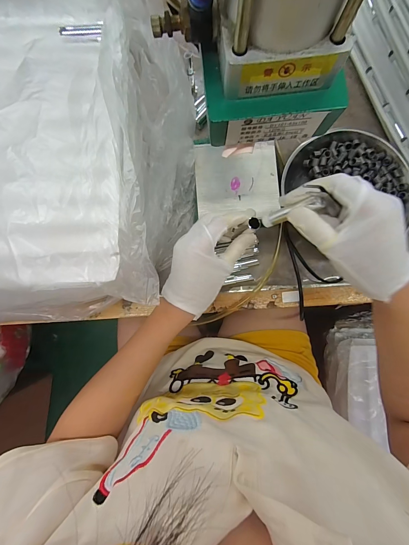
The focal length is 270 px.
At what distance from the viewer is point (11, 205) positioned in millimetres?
237

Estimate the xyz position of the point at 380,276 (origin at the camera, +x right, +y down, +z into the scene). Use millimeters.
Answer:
(156, 3, 238)

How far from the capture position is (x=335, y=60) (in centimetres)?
15.6

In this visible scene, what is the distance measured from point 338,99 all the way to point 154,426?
32.1 centimetres

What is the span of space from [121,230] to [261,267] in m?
0.239

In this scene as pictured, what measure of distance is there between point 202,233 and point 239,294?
0.140 m

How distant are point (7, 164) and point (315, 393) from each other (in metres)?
0.505

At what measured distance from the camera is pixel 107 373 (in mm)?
351

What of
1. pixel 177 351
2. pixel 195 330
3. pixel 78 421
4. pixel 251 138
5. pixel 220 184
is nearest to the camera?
pixel 251 138

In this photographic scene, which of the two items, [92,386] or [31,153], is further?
[92,386]

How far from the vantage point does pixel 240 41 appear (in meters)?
0.144

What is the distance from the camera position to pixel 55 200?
236mm

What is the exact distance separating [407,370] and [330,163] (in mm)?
310

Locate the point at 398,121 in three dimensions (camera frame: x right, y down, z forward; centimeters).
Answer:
(30.4, -23.6, 42.0)

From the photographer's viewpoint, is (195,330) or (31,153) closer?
(31,153)

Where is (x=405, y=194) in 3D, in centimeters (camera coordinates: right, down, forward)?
(31.5, -12.1, 41.9)

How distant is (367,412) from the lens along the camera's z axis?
1.722 feet

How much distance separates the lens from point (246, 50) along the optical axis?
0.152m

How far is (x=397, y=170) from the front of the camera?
42.7 cm

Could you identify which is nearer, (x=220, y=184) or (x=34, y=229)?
(x=34, y=229)

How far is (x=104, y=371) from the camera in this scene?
35.6 cm

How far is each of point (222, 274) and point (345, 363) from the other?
37.7 centimetres

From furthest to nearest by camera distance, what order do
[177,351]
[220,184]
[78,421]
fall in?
[177,351], [220,184], [78,421]
